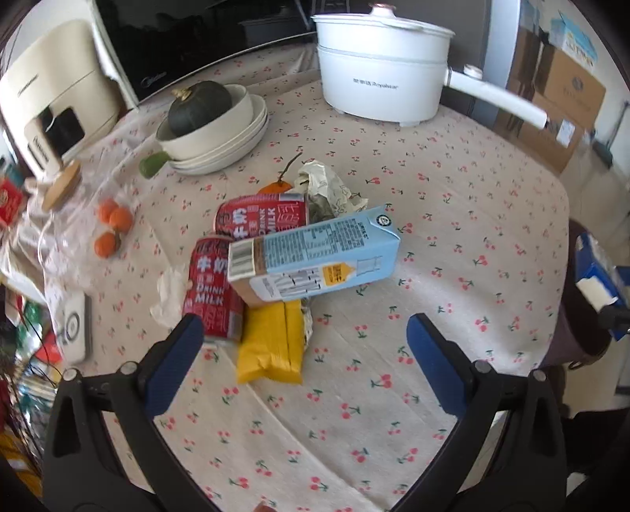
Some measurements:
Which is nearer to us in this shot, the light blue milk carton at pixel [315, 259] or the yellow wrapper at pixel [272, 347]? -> the light blue milk carton
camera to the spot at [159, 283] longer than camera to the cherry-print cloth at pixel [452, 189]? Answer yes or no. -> no
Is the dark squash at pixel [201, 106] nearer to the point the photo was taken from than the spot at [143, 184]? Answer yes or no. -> yes
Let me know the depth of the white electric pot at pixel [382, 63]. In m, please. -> 0.247 m
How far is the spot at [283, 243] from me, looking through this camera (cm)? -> 15.9 cm
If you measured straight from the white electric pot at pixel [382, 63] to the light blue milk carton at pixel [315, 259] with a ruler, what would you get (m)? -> 0.292 m
